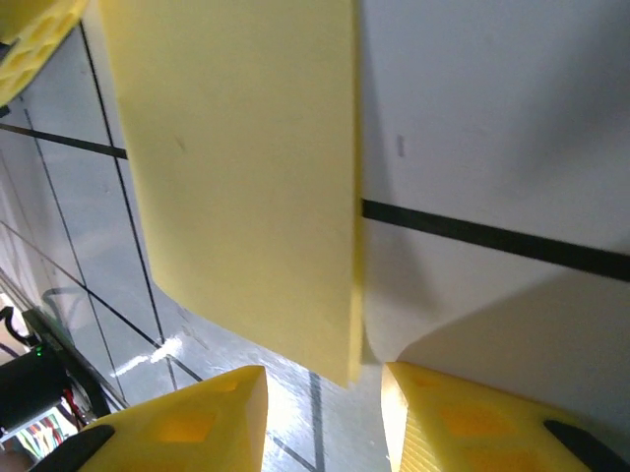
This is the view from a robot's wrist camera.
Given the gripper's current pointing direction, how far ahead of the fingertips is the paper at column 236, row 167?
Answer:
The paper at column 236, row 167 is 3.3 centimeters ahead.
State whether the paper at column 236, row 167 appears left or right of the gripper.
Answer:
Left, judging by the image.
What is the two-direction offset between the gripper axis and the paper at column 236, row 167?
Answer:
The gripper should go 2.3 centimeters to the left and 4.4 centimeters up.
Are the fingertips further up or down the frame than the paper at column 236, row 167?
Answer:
In the frame, the fingertips appear further down.
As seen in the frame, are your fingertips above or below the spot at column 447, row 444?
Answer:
In the frame, the fingertips are above the spot at column 447, row 444.
